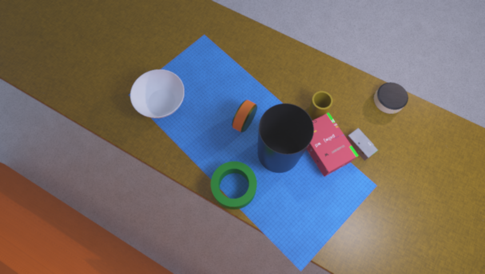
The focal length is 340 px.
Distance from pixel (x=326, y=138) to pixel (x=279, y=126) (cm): 12.6
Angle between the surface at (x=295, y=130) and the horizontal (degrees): 88
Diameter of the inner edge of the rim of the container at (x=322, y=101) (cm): 4.5
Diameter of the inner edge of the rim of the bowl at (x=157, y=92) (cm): 14.2
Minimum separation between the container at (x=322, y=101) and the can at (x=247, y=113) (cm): 14.4
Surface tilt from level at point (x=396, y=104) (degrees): 0
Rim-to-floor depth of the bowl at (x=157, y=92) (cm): 5.2
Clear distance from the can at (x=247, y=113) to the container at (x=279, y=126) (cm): 4.7
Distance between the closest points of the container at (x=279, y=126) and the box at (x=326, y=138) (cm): 1.3
